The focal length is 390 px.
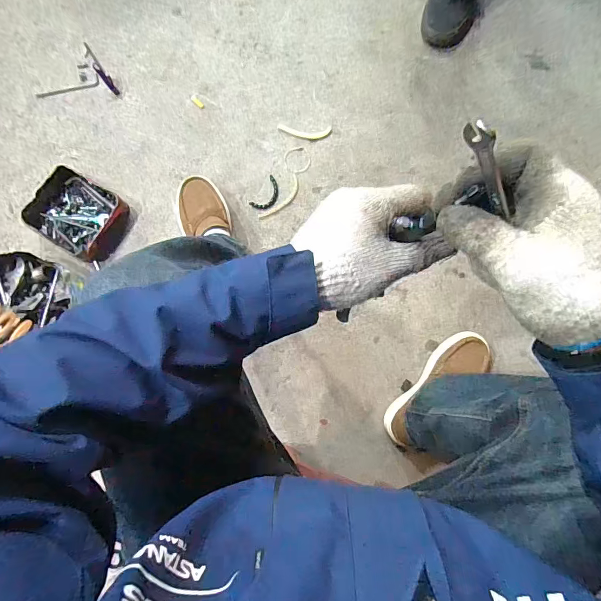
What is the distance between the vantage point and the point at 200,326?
0.273 m

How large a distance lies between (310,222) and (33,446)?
23.6cm

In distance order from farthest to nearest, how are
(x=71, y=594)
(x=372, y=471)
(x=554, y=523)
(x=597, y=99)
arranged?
(x=597, y=99) > (x=372, y=471) > (x=554, y=523) > (x=71, y=594)

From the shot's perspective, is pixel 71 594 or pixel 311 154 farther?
pixel 311 154

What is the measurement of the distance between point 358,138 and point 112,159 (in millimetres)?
542

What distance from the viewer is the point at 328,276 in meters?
0.295

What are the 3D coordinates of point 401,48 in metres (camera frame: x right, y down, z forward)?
(0.231, -0.578, 0.902)

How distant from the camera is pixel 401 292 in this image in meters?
0.863

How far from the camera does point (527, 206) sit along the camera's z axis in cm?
25.8

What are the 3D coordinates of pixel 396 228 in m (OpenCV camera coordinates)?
(0.074, -0.055, 0.302)

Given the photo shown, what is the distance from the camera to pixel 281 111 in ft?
2.897

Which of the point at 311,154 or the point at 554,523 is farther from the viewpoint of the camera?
the point at 311,154

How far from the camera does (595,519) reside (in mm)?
349

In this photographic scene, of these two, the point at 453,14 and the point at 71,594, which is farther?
the point at 453,14

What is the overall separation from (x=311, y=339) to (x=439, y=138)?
0.549 meters

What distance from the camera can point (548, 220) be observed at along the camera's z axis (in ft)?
0.804

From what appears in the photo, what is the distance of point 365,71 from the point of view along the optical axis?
89.7 centimetres

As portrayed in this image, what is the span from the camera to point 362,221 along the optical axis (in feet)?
0.957

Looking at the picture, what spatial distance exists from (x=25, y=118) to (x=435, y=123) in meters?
0.903

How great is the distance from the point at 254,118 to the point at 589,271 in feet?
2.625

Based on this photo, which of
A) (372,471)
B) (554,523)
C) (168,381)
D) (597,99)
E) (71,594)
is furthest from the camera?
(597,99)

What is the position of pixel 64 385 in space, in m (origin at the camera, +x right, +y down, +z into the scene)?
(-0.145, 0.052, 0.243)

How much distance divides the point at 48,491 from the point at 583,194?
353 mm
